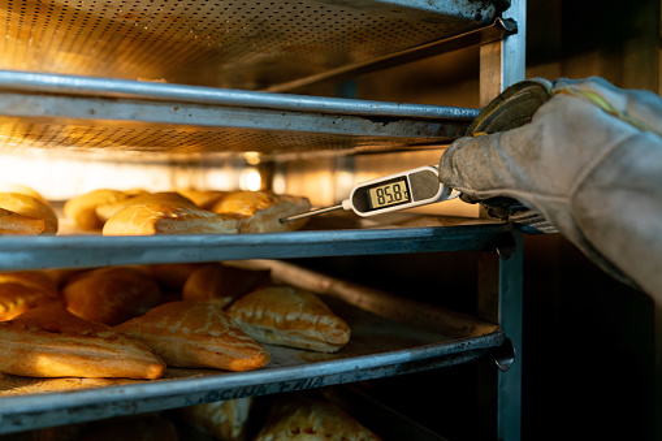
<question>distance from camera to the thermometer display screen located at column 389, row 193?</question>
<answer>Roughly 0.45 m.</answer>
